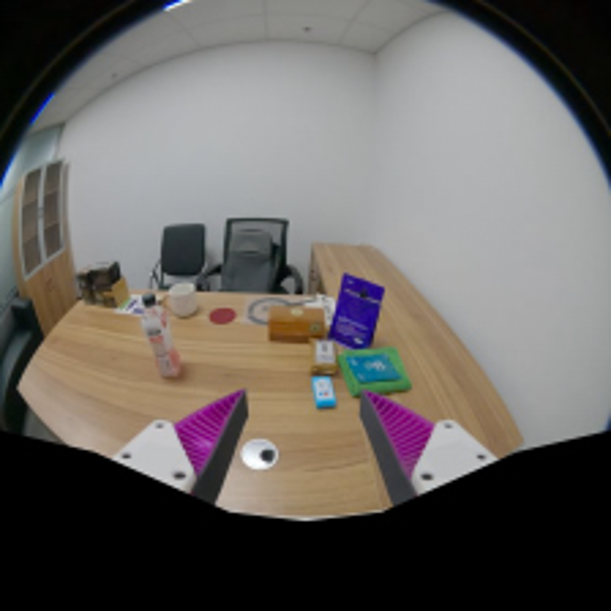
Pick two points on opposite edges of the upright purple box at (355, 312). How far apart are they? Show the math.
Actual span ≈ 11.1 cm
Edge pixels: (337, 308), (377, 317)
Span in the image = √((377 - 337)² + (317 - 308)²) = 41 px
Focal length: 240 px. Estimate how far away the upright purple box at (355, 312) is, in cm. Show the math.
Depth = focal length · actual span / span in the image = 240 · 11.1 / 41 = 65.0 cm
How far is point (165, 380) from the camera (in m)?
0.477
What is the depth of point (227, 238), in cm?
148.8
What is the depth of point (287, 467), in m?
0.343
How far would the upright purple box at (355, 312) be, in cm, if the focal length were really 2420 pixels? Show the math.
Depth = focal length · actual span / span in the image = 2420 · 11.1 / 41 = 655.2 cm
